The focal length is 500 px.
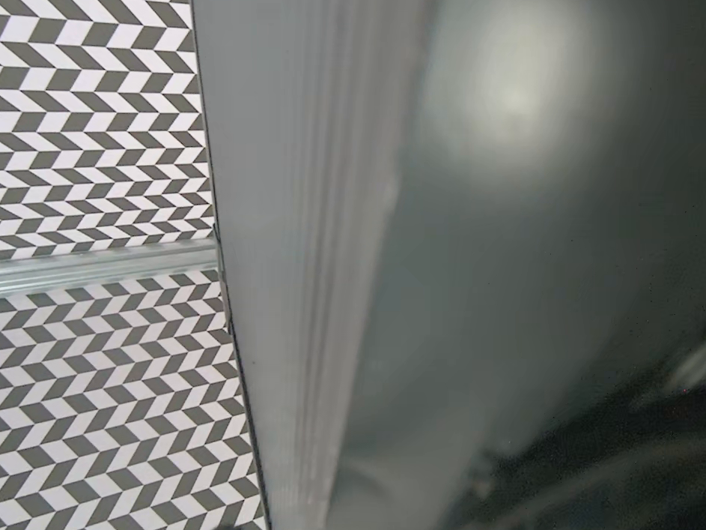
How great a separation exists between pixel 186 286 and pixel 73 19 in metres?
0.363

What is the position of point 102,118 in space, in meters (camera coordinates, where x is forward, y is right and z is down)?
(0.644, -0.288, -0.162)

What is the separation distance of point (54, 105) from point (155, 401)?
1.177 ft

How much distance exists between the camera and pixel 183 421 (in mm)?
723

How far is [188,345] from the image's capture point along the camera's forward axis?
2.506 feet

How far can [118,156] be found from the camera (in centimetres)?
69.7

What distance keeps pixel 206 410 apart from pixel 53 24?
1.505 feet

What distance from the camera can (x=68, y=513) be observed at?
0.650 metres

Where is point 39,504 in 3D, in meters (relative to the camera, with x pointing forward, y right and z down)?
(0.648, -0.347, 0.251)

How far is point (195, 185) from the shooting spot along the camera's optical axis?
2.558 feet

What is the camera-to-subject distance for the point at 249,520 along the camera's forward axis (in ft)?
2.243

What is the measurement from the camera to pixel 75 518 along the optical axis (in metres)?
0.650

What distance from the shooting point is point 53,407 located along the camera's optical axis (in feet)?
2.285

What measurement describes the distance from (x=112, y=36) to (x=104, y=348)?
37.6 centimetres

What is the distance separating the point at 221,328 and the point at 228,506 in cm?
22.3

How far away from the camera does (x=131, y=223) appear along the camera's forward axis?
795mm

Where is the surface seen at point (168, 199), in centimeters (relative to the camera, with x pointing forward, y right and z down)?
(78.4, -26.0, -9.1)
